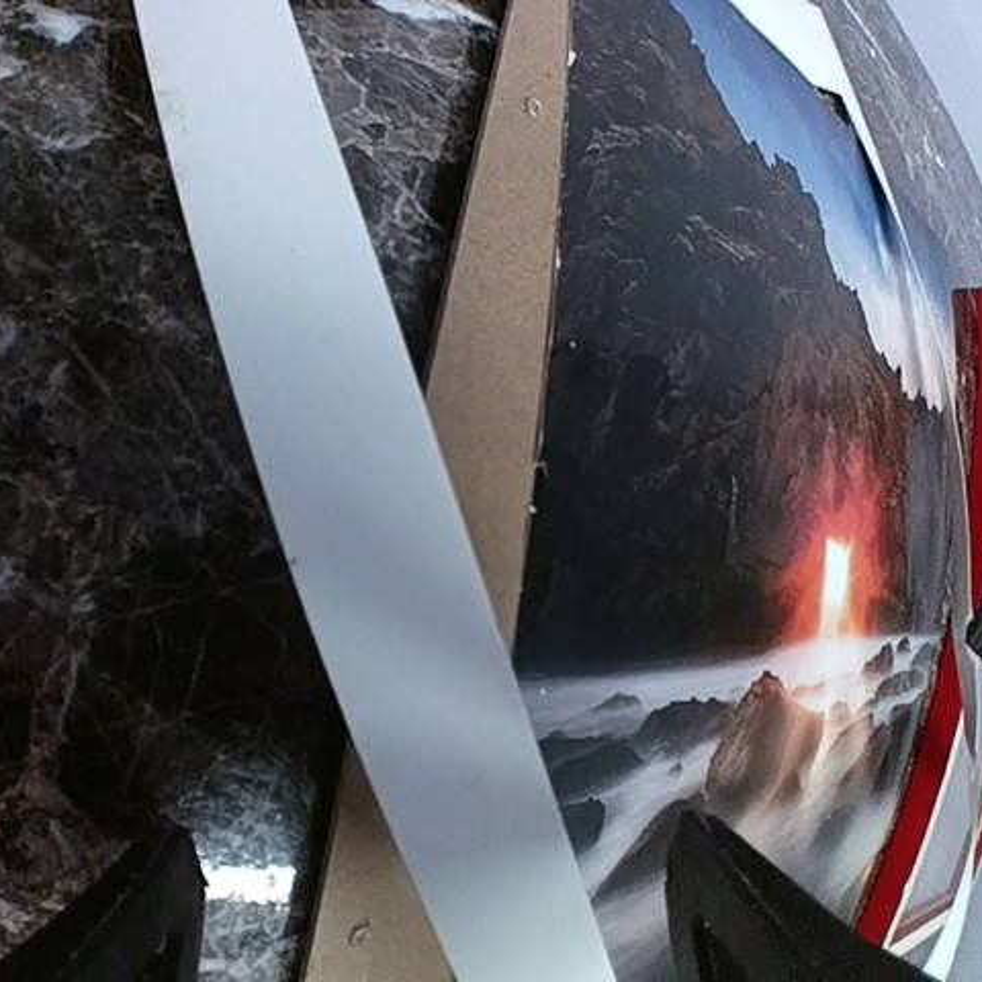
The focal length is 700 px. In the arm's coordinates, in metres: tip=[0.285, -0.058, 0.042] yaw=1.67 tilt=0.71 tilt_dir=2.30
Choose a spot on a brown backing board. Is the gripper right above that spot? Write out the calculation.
Brown backing board: at (371, 931)
Where the gripper would land: (347, 800)
Error right in the picture: about 0.004 m
Error up in the picture: about -0.032 m
Picture right, in the arm's axes = (cos(yaw), sin(yaw)) = (cos(1.67), sin(1.67)) = (-0.099, 0.995)
Picture up, in the arm's axes = (-sin(yaw), cos(yaw)) = (-0.995, -0.099)
Move = error right * picture right + error up * picture up = 0.004 * (-0.099, 0.995) + (-0.032) * (-0.995, -0.099) = (0.031, 0.007) m
Target = tip + move = (0.285, -0.058) + (0.031, 0.007) = (0.316, -0.051) m
Distance to move = sqrt(0.031^2 + 0.007^2) = 0.032 m
Lined up (within 0.02 m)? 0.032 >= 0.02, so no
